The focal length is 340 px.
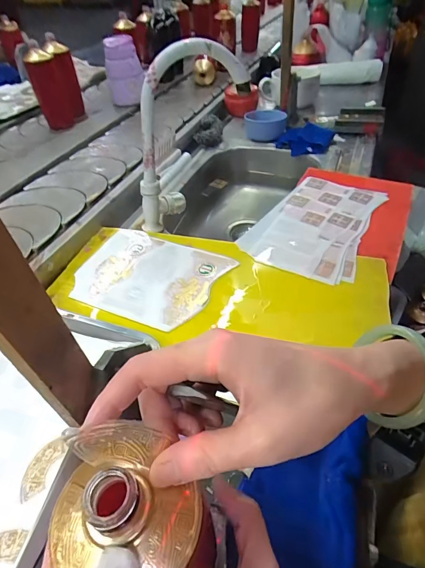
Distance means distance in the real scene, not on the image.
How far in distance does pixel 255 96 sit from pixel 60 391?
39.70 inches

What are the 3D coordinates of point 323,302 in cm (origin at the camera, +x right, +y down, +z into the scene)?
(15.6, 2.6, 48.0)

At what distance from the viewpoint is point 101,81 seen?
4.290 ft

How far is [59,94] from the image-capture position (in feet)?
3.013

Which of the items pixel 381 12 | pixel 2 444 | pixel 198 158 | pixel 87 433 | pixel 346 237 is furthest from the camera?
pixel 381 12

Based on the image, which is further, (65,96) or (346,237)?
(65,96)

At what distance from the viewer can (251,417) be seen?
0.555 feet

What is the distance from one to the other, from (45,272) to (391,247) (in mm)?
565

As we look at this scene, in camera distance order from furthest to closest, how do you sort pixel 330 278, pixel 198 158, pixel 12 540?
1. pixel 198 158
2. pixel 330 278
3. pixel 12 540

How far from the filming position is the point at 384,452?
9.96 inches

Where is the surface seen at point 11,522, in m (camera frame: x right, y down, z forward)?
(-0.191, 0.226, 0.323)

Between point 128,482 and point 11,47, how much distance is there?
170.9cm

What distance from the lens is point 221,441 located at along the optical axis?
0.170 metres

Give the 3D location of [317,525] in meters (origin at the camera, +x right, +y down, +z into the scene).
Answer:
(0.079, 0.182, 0.257)

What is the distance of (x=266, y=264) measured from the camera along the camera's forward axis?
548 millimetres

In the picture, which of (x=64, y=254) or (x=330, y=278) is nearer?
(x=330, y=278)

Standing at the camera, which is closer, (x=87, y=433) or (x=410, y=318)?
(x=87, y=433)

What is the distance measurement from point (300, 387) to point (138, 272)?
0.424 m

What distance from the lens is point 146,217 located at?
64.0 centimetres

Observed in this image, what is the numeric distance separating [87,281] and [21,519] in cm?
32.4

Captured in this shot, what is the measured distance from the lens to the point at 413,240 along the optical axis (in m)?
1.005

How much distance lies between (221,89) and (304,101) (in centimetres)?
28.7

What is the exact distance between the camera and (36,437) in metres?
0.373
